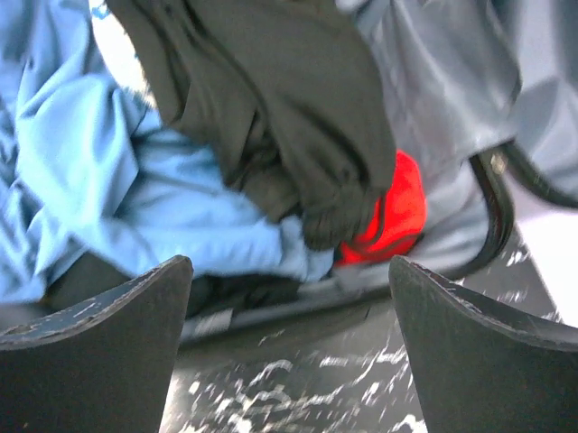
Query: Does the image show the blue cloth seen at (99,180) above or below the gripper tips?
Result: In the image, the blue cloth seen at (99,180) is above the gripper tips.
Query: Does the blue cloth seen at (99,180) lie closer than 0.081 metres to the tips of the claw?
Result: No
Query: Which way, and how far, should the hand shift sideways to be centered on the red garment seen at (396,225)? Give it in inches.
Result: It comes to 4 inches right.
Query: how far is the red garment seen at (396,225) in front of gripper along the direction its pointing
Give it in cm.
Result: Roughly 14 centimetres ahead of the tips.
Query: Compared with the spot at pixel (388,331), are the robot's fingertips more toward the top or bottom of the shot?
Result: The robot's fingertips are closer to the top edge than the spot at pixel (388,331).
